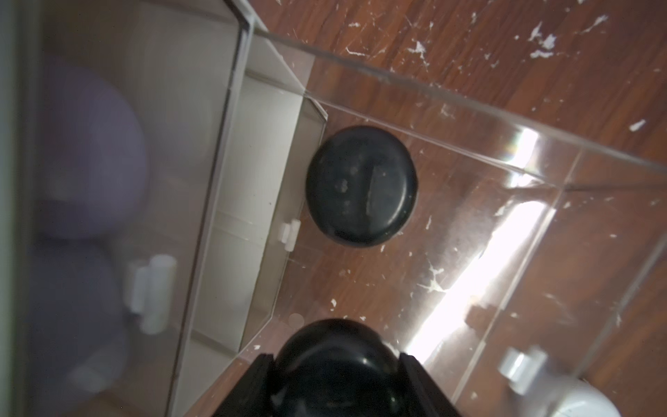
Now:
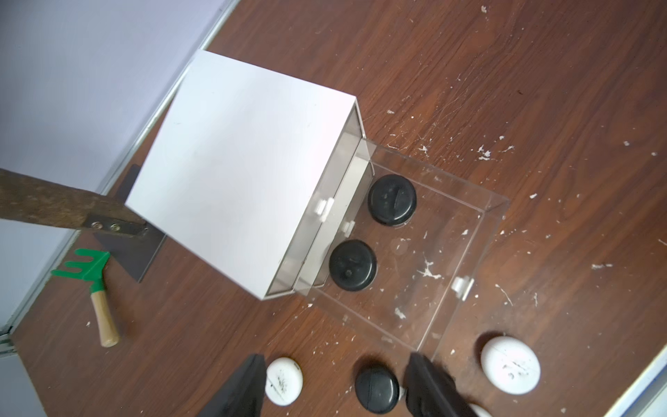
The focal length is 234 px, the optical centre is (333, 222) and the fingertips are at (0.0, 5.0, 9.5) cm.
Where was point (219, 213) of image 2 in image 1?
out of view
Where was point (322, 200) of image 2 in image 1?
[139, 264]
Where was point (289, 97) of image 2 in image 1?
out of view
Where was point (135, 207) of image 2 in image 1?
out of view
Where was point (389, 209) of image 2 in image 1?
[357, 217]
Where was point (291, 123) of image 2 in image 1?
out of view
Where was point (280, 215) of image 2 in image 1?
out of view
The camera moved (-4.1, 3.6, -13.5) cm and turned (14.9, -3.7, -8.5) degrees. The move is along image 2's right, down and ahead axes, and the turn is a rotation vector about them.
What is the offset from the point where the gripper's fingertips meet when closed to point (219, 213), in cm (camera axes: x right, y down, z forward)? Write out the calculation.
Match in image 1: out of view, so can't triangulate
Estimated depth ≈ 18.3 cm
Right of the camera = (x - centre x) · depth / focal length = (219 - 333) · 18.3 / 234 = -8.9 cm
Down from the camera = (y - centre y) · depth / focal length = (213 - 222) · 18.3 / 234 = -0.7 cm
Offset = (right, down, depth) - fingertips = (-8.9, -0.7, 18.3) - (0.0, 5.0, 9.5) = (-8.9, -5.7, 8.8) cm
Is that point where the fingertips would close? no
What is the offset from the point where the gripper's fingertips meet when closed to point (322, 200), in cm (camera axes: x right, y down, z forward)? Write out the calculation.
Match in image 1: (139, 264)
Lens distortion: small
Corrected for the turn = (139, 264) rotated by (-14.9, 3.7, 8.5) degrees = (143, 297)
Parallax in x = 143 - 322 = -179 px
Pixels from centre = 143 - 333 = -190 px
Depth = (focal length · move right - pixels from centre · move ahead) / parallax = (234 · (-4.1) - (-190) · (-13.5)) / (-179) = (-959.4 - 2565) / (-179) = -3524.4 / (-179) = 19.7 cm
Right of the camera ≈ -0.9 cm
Down from the camera ≈ -1.7 cm
Offset = (right, down, depth) - fingertips = (-0.9, -1.7, 19.7) - (0.0, 5.0, 9.5) = (-0.9, -6.7, 10.2) cm
Is that point where the fingertips would close? no
